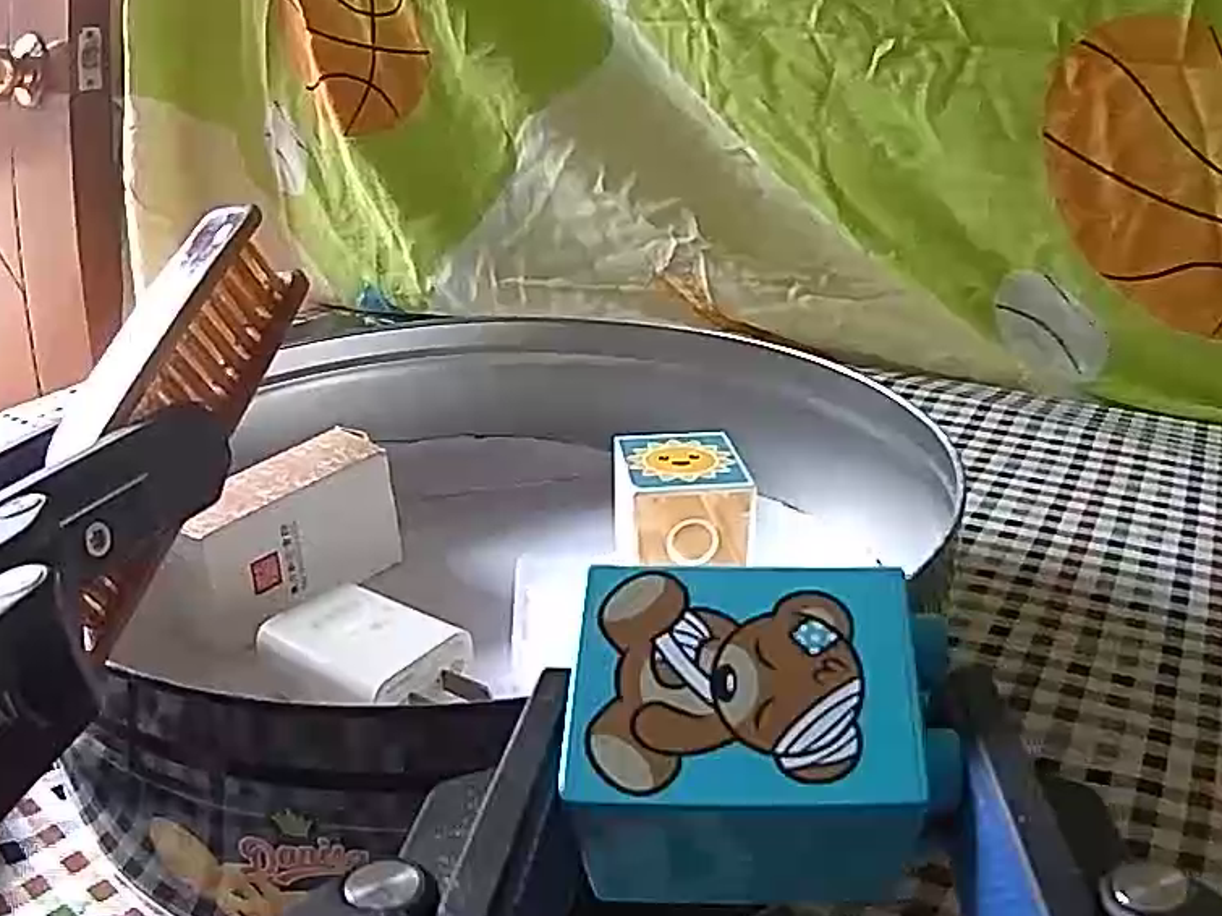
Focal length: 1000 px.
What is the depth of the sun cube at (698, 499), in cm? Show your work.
Physical size ≈ 3.6 cm
Edges: (614, 499), (758, 499)
Size in the image = 758 − 614 = 144 px
Depth = focal length × physical size / size in the image = 1000 × 3.6 / 144 = 25.0 cm
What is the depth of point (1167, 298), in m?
0.472
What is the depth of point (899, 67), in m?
0.475
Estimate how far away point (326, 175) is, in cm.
61.1
